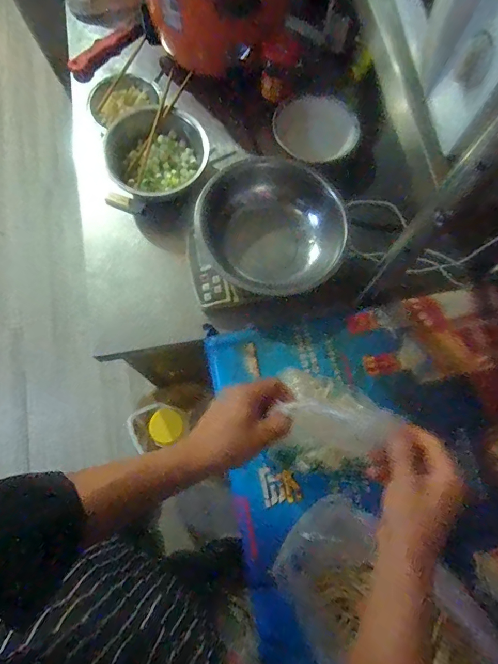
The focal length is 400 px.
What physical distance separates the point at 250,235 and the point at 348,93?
364 mm

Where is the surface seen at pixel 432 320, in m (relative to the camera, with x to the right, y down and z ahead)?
(0.293, -0.018, 0.642)

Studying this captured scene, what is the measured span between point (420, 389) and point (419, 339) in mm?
79

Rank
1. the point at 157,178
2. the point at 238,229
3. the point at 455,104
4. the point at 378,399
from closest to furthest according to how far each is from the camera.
the point at 455,104, the point at 378,399, the point at 238,229, the point at 157,178

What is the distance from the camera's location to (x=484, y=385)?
0.604 m

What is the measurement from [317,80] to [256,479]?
0.730m

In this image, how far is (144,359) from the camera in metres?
0.691

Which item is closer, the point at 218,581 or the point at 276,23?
the point at 218,581

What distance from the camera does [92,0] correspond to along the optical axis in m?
0.837

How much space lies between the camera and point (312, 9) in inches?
28.72

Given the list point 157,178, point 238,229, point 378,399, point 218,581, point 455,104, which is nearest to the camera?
point 455,104

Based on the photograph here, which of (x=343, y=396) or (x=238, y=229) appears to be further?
(x=238, y=229)

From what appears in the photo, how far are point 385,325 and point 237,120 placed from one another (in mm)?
502

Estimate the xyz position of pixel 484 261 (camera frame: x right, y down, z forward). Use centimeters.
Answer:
(38.3, -11.5, 65.3)

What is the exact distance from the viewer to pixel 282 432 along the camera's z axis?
0.432 meters

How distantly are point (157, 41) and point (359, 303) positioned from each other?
662mm

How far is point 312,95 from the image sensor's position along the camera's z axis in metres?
0.778

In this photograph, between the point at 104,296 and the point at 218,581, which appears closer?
the point at 218,581

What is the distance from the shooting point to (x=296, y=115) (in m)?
0.786

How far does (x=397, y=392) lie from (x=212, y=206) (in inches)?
16.02

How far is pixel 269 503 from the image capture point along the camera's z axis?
0.562 m

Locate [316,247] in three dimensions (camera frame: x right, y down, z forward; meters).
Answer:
(0.113, -0.142, 0.673)

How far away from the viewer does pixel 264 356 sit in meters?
0.610
